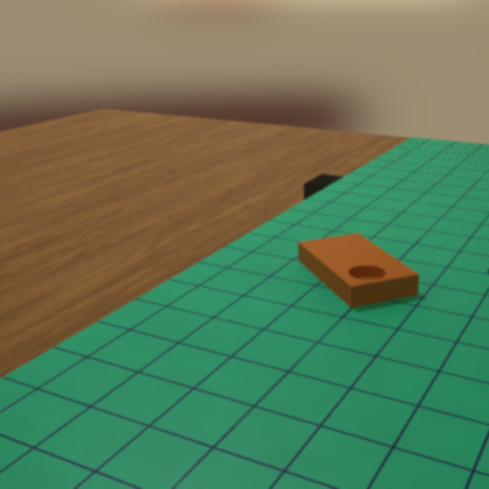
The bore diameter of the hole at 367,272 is 1.5 inches.
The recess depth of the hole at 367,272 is 0.4 inches.
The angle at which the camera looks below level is 21 deg.
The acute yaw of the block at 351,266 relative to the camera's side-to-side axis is 72 deg.
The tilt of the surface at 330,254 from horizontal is 0 deg.
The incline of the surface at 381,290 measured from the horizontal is 90 deg.
